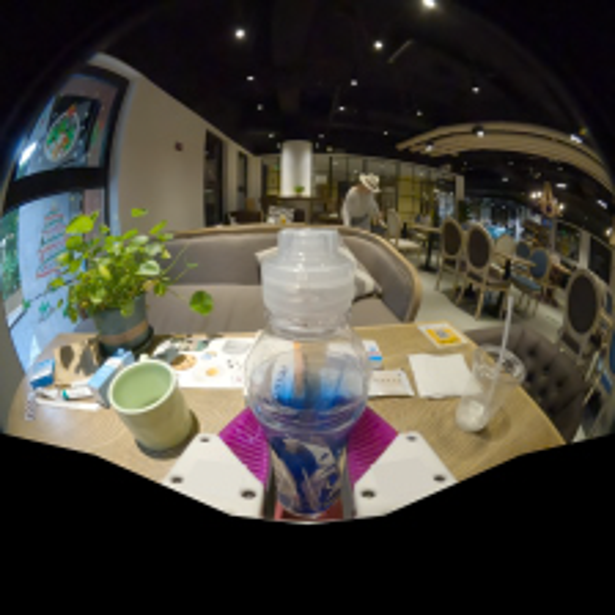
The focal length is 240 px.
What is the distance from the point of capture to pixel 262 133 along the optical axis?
4.13 meters

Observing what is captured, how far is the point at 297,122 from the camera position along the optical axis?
3953 mm

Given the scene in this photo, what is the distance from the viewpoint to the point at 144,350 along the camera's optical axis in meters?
0.40

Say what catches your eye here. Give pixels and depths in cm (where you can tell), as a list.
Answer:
- pale green mug (152, 402)
- potted green plant (116, 270): 31.4 cm
- clear plastic water bottle (308, 372)
- wooden table (83, 440)
- straw (506, 333): 22.4 cm
- person (361, 201)

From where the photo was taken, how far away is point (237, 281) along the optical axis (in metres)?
1.40

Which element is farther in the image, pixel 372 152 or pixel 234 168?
pixel 372 152

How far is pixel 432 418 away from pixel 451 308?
98.41 inches

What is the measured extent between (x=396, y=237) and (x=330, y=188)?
113.17 inches

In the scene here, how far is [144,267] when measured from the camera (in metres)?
0.33

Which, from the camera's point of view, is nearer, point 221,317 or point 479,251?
point 221,317

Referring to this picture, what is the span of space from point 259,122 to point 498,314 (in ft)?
17.93

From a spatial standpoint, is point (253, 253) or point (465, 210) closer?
point (253, 253)

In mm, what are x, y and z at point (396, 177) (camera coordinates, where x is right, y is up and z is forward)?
(2358, 3472, 5466)

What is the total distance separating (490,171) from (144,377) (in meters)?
7.22

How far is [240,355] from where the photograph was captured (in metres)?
0.42

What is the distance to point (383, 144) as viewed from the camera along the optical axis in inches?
190.51

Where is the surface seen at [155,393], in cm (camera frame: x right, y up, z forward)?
(-22.2, -12.7, 27.6)

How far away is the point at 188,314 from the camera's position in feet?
3.39
